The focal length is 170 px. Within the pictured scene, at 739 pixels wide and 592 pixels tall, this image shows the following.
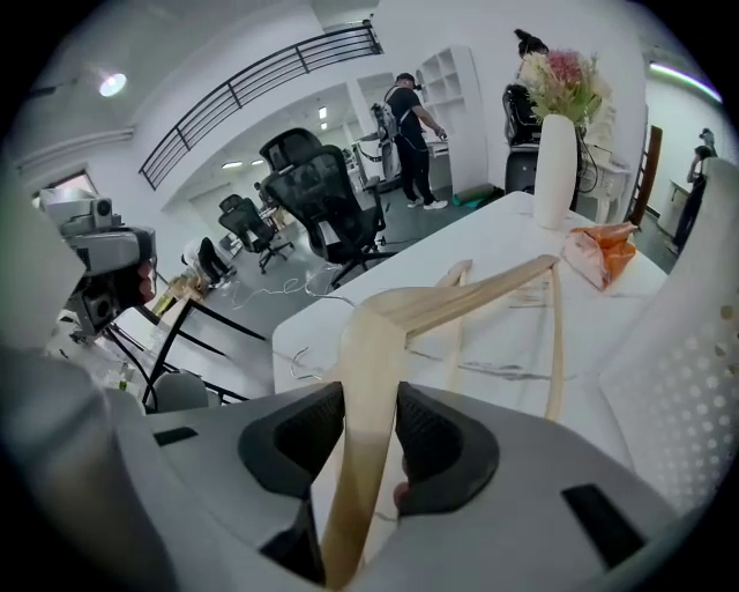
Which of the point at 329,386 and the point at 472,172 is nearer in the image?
the point at 329,386

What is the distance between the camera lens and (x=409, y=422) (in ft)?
0.256

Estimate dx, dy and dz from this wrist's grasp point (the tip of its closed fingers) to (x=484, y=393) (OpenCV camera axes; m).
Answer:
(0.122, 0.043, 0.039)

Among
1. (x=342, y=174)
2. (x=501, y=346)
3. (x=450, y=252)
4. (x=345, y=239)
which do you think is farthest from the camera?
(x=345, y=239)

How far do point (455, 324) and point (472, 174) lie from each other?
2.527 m

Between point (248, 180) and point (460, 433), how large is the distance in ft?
17.134

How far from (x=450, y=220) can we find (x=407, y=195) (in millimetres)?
773

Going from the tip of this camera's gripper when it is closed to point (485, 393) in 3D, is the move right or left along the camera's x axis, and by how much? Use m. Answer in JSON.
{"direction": "right", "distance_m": 0.123}

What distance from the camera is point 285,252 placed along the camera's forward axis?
101.51 inches

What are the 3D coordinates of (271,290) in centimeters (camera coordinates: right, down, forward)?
(-122.3, -9.6, 199.6)

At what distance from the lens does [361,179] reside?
3.104 meters

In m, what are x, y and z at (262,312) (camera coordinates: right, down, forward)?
(-1.212, 0.159, 1.778)

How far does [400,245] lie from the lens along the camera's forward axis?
169.5 cm

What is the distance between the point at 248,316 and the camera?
6.068 feet

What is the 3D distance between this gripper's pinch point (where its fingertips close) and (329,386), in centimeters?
2.1

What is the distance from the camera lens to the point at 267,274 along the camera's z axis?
233.6 cm

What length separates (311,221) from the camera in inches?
39.50

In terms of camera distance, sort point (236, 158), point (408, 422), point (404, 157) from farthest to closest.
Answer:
point (236, 158)
point (404, 157)
point (408, 422)

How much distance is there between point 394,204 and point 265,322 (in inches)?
92.46

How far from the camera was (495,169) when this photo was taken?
1.614 m

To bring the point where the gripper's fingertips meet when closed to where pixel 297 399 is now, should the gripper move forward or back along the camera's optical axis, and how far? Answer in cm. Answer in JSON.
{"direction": "back", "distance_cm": 3.5}

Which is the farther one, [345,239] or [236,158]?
[236,158]

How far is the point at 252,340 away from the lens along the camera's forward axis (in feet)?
5.094

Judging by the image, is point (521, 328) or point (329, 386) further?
point (521, 328)

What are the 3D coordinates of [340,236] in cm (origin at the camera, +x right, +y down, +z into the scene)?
(-19.3, -38.8, 105.1)

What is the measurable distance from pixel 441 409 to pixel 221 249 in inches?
206.81

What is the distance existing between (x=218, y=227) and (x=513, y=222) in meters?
5.522
